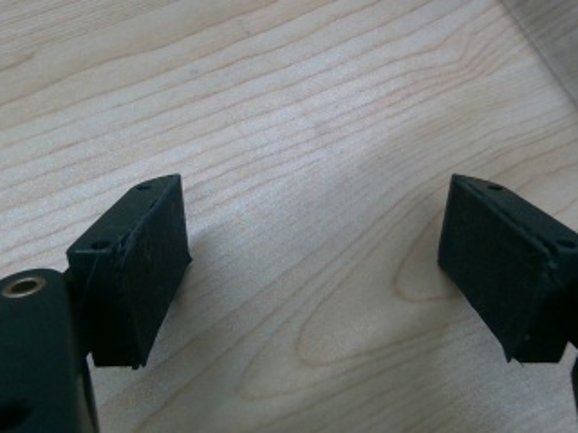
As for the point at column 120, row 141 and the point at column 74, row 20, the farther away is the point at column 74, row 20.
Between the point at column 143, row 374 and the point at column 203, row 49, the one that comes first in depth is the point at column 143, row 374.
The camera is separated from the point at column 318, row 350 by four inches.
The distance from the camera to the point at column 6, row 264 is four inches.
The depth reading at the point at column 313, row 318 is four inches.
